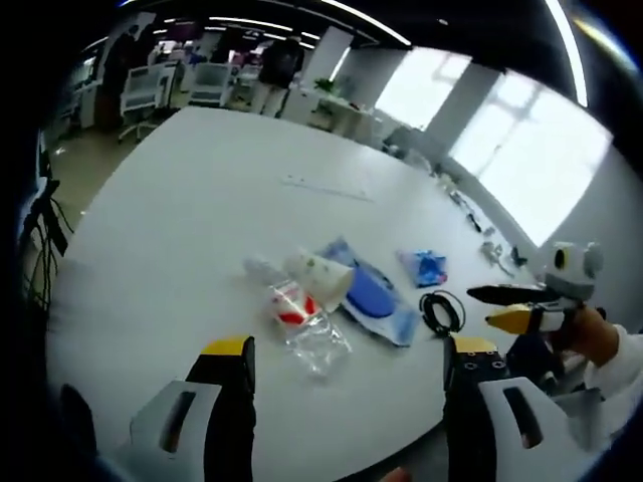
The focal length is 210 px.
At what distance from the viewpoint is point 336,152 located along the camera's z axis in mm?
810

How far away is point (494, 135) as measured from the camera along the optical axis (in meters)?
1.869

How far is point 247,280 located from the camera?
0.905 ft

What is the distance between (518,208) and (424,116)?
206.8 centimetres

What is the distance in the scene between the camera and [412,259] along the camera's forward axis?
1.571 ft

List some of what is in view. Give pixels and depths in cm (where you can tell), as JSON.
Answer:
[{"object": "thin pale strip", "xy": [327, 189], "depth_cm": 55.2}, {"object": "clear plastic bottle", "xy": [298, 319]}, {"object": "blue-and-white pouch", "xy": [370, 296], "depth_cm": 34.6}, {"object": "tipped paper cup", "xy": [319, 273], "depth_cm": 26.1}, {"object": "black cable coil", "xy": [440, 311]}, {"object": "small blue packet", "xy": [424, 267], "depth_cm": 47.8}]

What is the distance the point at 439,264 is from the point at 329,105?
4.532 metres

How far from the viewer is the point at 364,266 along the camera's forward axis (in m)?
0.394

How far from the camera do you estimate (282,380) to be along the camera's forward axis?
206 millimetres

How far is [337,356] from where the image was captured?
0.257 m

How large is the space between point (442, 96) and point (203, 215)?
3.622m

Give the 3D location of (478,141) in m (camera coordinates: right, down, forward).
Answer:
(1.753, -1.387, 2.081)

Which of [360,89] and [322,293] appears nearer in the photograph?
[322,293]

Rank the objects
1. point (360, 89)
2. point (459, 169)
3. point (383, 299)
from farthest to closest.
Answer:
point (360, 89)
point (459, 169)
point (383, 299)

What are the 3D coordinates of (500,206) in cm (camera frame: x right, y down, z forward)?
(181.9, -48.5, 192.7)

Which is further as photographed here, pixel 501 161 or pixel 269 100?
pixel 269 100

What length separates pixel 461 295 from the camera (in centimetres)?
50.5

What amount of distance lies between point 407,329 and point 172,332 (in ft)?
1.113
